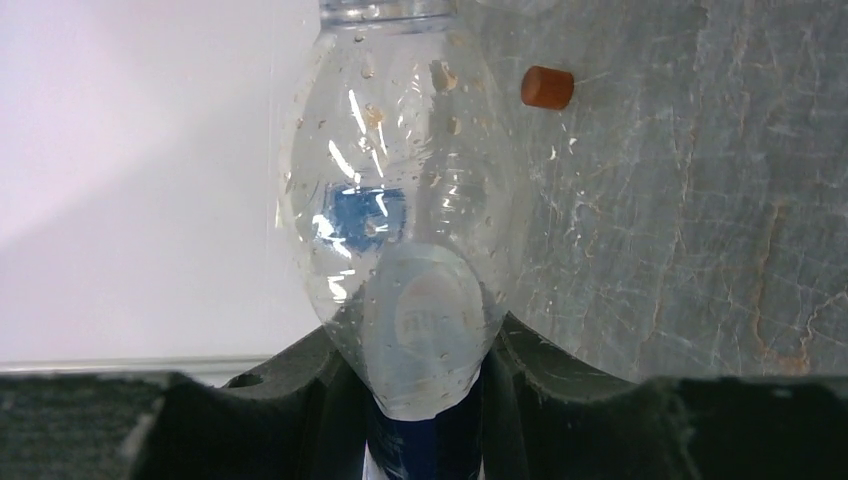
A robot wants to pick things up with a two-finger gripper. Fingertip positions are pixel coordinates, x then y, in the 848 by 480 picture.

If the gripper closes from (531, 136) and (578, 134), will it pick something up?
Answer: No

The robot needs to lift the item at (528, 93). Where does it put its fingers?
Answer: [[550, 132], [555, 49]]

